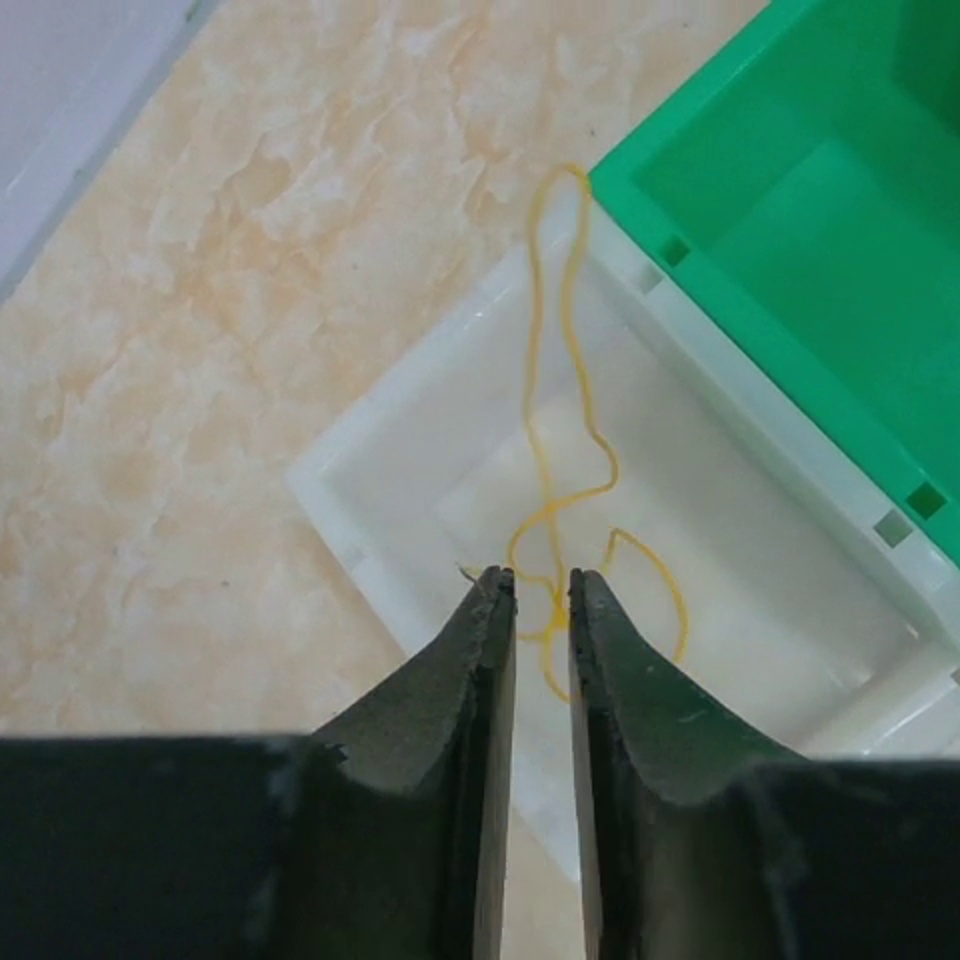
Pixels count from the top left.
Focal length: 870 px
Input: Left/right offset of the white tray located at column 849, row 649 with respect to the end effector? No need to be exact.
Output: Right: 10 cm
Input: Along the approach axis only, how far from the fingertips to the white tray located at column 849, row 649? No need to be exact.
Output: 5 cm
